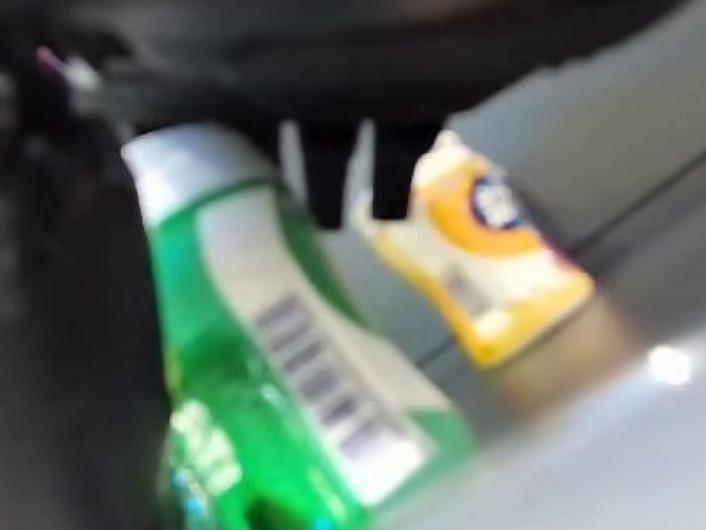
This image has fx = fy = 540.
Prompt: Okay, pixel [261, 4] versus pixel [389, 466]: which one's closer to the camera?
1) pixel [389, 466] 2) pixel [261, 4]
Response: 2

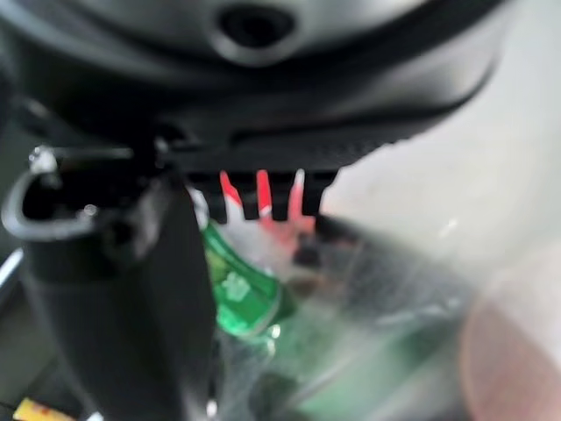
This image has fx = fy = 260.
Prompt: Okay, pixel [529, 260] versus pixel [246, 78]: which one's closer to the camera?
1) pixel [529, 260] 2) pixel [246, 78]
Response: 2

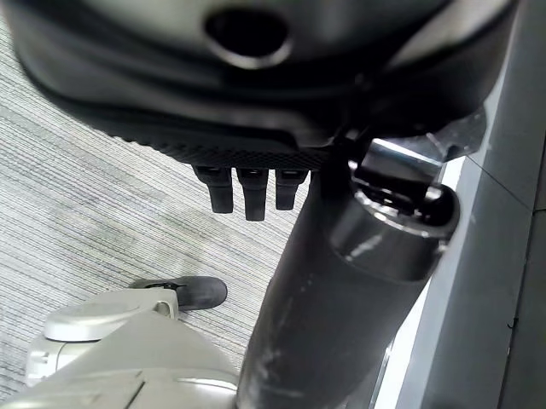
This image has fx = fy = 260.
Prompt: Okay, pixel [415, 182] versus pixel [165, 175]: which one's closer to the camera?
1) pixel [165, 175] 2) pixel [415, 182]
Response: 2

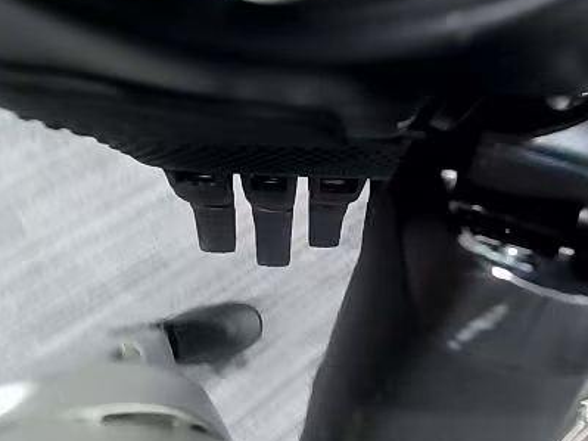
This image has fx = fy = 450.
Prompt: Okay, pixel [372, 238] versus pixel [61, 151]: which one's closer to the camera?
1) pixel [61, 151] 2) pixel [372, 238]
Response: 2

